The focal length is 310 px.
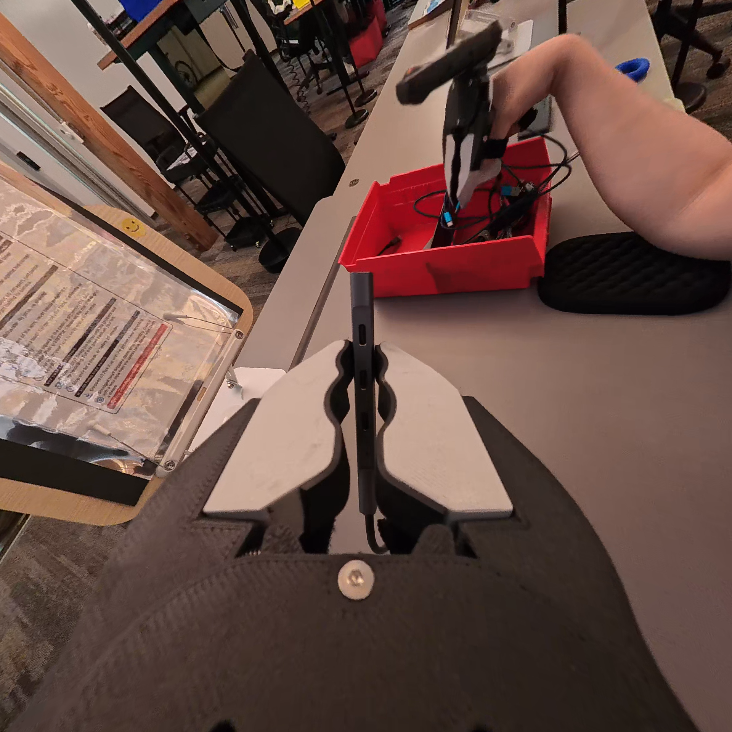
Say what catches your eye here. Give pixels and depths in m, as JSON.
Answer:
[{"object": "slim dark hub", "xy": [362, 380], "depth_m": 0.125}]

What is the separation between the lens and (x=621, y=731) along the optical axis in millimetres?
36

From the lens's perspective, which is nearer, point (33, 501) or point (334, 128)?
point (33, 501)

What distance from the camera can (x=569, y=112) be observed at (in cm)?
36.8

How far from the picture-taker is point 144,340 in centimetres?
38.2

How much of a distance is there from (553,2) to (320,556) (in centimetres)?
157.2

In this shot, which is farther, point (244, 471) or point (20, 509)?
point (20, 509)

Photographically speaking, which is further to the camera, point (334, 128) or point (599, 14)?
point (334, 128)

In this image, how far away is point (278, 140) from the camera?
971mm

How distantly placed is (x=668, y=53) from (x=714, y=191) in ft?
7.472

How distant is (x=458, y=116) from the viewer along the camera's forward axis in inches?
15.89

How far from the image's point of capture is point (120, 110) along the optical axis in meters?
2.602

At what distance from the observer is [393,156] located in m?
0.875

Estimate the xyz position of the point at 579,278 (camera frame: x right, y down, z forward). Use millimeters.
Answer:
(280, -115, 403)

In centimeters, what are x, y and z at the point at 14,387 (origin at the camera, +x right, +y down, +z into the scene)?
(-34.7, 2.1, 30.3)

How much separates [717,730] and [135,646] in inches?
15.18

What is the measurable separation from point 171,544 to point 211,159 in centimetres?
220.8

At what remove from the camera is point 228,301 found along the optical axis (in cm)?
46.1
